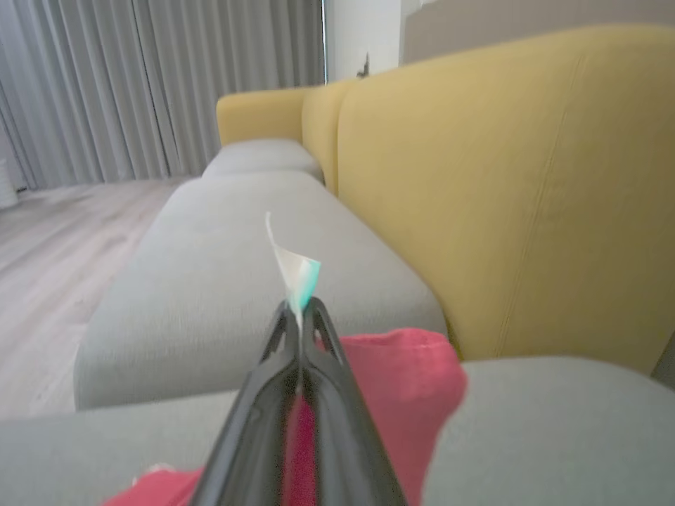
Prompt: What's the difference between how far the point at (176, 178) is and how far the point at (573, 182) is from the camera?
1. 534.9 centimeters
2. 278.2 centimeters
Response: 2. 278.2 centimeters

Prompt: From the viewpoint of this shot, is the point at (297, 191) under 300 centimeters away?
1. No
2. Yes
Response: 2. Yes

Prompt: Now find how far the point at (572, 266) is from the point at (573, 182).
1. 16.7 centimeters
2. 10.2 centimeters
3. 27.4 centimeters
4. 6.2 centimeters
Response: 2. 10.2 centimeters

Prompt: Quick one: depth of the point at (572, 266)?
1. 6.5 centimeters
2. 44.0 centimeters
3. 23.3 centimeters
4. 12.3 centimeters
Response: 2. 44.0 centimeters

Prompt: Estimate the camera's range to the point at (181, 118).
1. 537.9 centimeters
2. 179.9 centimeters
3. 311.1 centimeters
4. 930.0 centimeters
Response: 3. 311.1 centimeters

